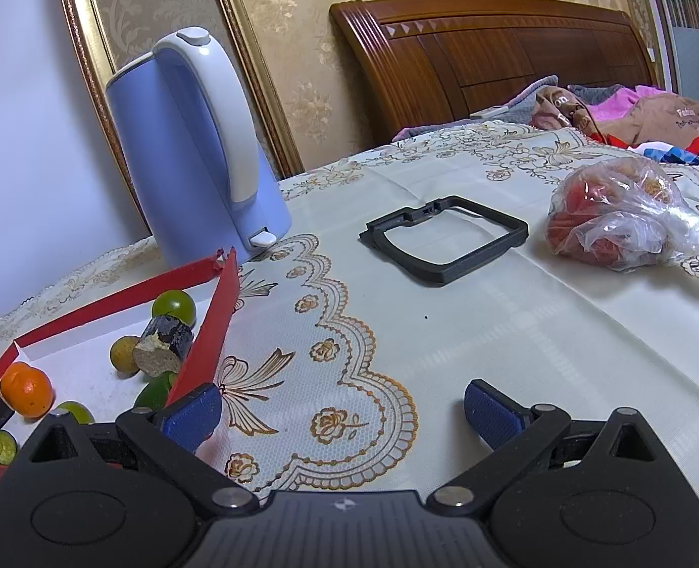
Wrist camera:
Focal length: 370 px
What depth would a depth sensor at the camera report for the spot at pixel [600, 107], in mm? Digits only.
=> 945
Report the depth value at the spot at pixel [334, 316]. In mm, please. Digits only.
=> 239
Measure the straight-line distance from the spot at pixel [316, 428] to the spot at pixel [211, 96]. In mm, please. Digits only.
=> 243
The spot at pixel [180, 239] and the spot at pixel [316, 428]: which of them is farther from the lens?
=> spot at pixel [180, 239]
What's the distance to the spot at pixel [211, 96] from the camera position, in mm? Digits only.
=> 249
